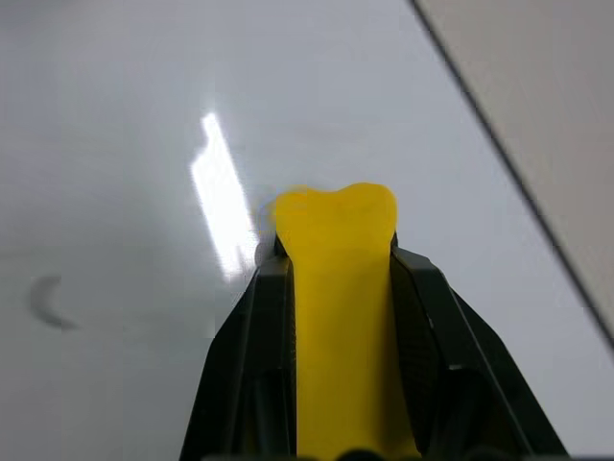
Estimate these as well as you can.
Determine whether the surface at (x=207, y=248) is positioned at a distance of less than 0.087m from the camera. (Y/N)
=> N
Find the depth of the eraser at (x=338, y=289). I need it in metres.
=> The camera is 0.089m from the eraser at (x=338, y=289).
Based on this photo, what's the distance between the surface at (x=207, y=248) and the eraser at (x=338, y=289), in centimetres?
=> About 4.2cm.
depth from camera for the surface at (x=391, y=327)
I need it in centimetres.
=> Around 8.5cm.
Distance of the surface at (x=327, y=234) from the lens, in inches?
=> 3.8in from the camera.
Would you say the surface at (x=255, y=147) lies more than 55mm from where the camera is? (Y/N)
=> Y
